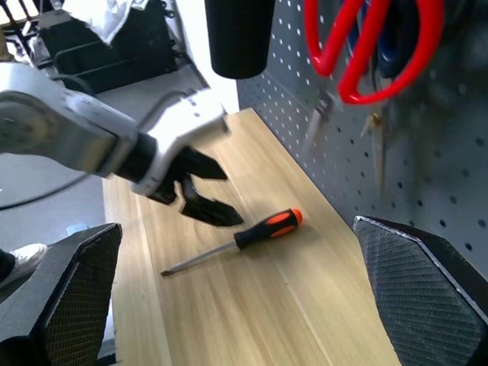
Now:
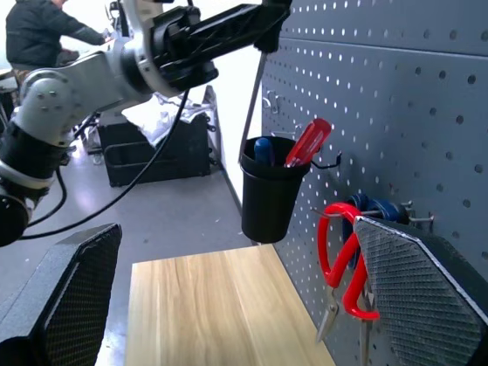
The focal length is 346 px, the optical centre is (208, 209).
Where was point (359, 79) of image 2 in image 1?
out of view
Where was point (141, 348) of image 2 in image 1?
[124, 231]
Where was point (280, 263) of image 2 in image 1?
[263, 124]
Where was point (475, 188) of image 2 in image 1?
out of view
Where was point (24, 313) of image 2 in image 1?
on the gripper
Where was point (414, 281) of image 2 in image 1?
on the gripper
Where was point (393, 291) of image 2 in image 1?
on the gripper
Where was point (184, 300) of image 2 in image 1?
hidden
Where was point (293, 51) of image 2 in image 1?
out of view
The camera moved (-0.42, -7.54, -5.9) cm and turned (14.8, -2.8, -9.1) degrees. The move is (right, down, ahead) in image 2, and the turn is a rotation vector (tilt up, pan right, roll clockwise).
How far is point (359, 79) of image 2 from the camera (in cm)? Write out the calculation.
In image 1: out of view, so can't triangulate
Depth ≈ 31.8 cm
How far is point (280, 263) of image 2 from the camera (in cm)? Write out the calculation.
In image 1: (263, 124)
Lens distortion: small
Without the rotation = (263, 124) rotated by (-14.8, 2.8, 9.1) degrees = (284, 225)
Parallax in y = 225 − 263 = -38 px
Pixels from centre = 225 − 209 = 16 px
Depth = (focal length × move down − pixels from centre × move ahead) ÷ parallax = (346 × (-7.54) − 16 × (-5.9)) ÷ (-38) = (-2608.84 − (-94.4)) ÷ (-38) = -2514.44 ÷ (-38) = 66.2 cm
